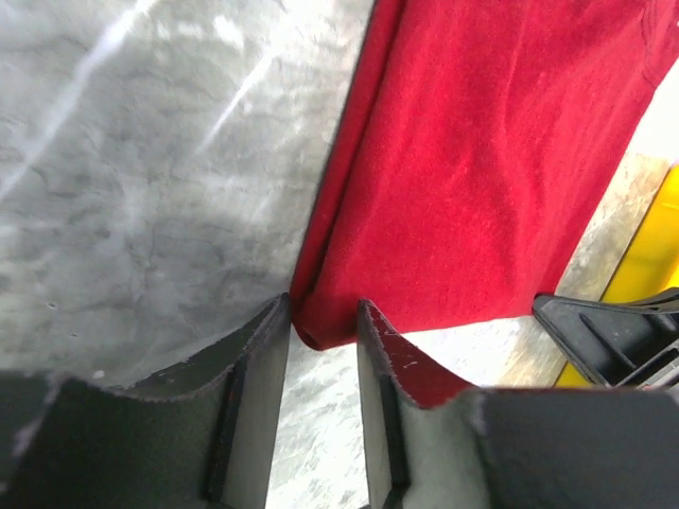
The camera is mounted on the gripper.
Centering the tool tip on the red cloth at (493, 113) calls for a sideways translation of 6.8 cm right.
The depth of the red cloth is 16.7 cm.
